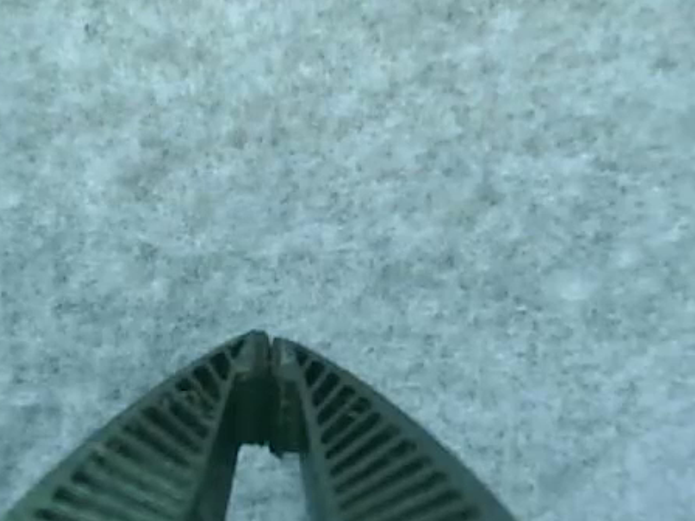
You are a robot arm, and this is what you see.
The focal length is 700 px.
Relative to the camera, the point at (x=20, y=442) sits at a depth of 14 cm.
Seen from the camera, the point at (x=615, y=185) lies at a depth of 14 cm.
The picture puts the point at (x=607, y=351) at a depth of 14 cm.
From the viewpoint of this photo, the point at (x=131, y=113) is 15 cm away.
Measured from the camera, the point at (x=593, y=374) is 14 cm away.
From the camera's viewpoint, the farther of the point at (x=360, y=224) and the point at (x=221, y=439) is the point at (x=360, y=224).
